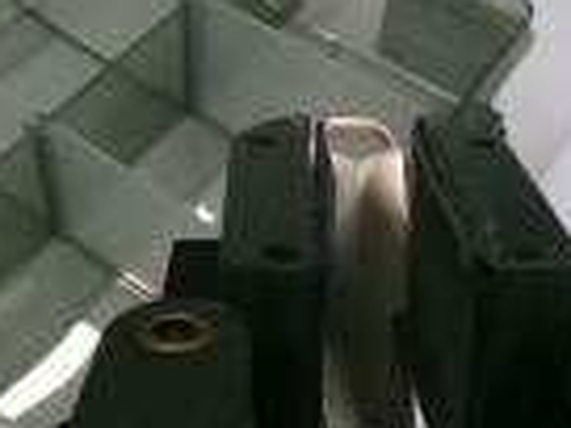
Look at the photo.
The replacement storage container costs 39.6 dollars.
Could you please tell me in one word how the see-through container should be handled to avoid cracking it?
Gently
Report the depth value at the spot at pixel column 363, row 392. No need to be exact.
The distance from the camera to the spot at pixel column 363, row 392 is 9 centimeters.
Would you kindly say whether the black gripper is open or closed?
The gripper is partly open, with a pale item between its jaws.
Is the distance from the camera to the spot at pixel column 358, row 144 greater than the distance to the spot at pixel column 409, row 2? Answer yes or no.
No.
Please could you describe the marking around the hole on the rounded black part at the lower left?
A brass-coloured ring
For this image, is the camera closer to the spot near column 363, row 270 or not, when compared with the spot at pixel column 484, row 346? Answer yes or no.
No.
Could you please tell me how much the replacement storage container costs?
The replacement storage container costs 39.6 dollars.
